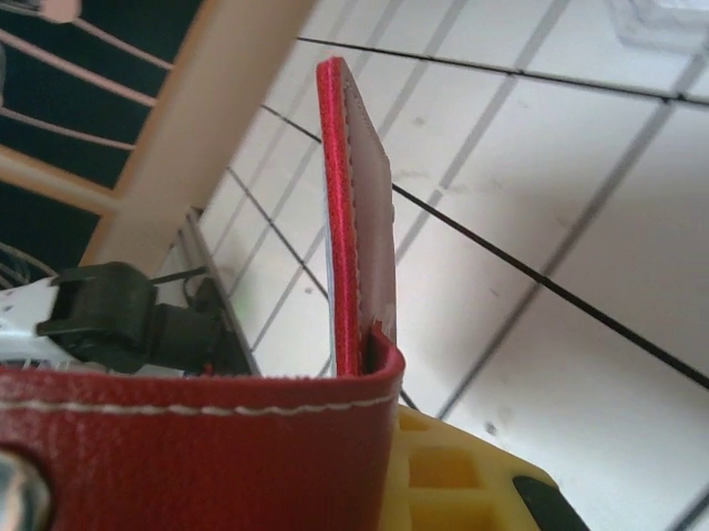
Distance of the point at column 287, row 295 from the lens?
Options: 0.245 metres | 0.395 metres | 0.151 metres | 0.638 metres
0.395 metres

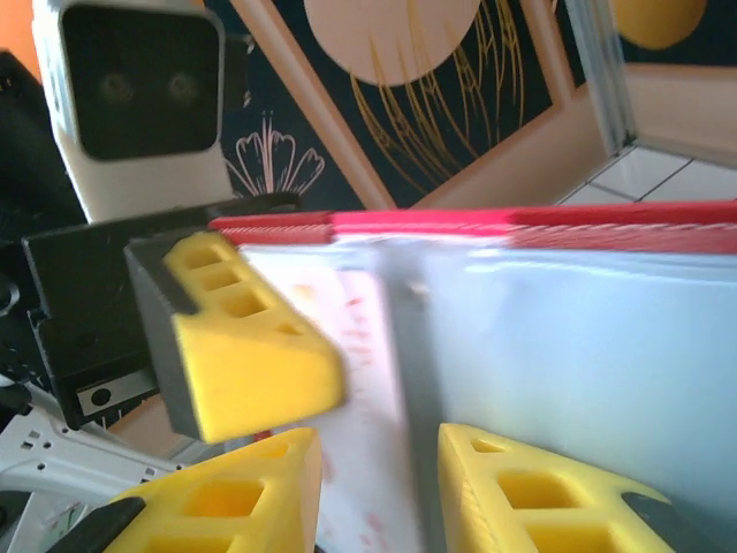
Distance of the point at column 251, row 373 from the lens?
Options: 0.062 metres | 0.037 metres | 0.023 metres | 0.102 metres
0.102 metres

